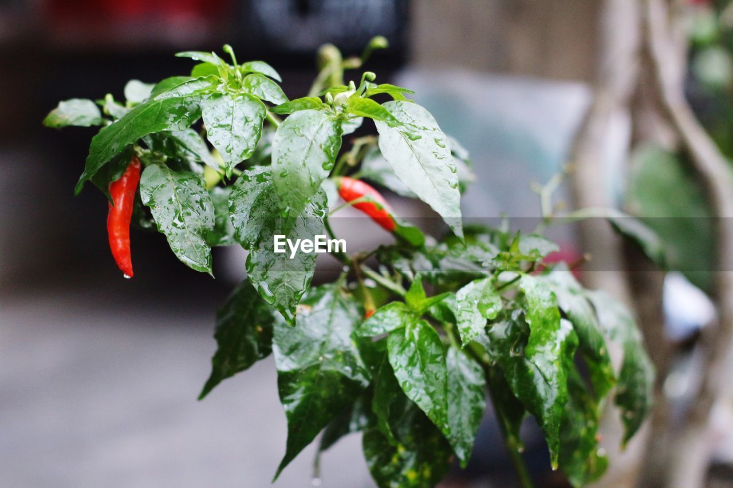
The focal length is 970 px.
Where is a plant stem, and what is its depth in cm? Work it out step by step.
Location: (508, 439)
Endpoints: (472, 351), (528, 487)
Span in the image = √((528 − 472)² + (487 − 351)²) = 147 px
Real span ≈ 6.4 cm
Depth = focal length × real span / span in the image = 970 × 6.4 / 147 = 42.2 cm
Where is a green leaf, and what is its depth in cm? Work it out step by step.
Location: (318, 364)
Endpoints: (275, 477), (334, 284)
Span in the image = √((334 − 275)² + (477 − 284)²) = 202 px
Real span ≈ 7.2 cm
Depth = focal length × real span / span in the image = 970 × 7.2 / 202 = 34.6 cm
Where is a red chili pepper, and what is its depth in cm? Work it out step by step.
Location: (123, 216)
Endpoints: (125, 276), (133, 156)
Span in the image = √((133 − 125)² + (276 − 156)²) = 120 px
Real span ≈ 4.0 cm
Depth = focal length × real span / span in the image = 970 × 4.0 / 120 = 32.3 cm
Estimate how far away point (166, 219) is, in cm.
30.6
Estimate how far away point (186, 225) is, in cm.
30.9
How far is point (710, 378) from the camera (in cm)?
58.0
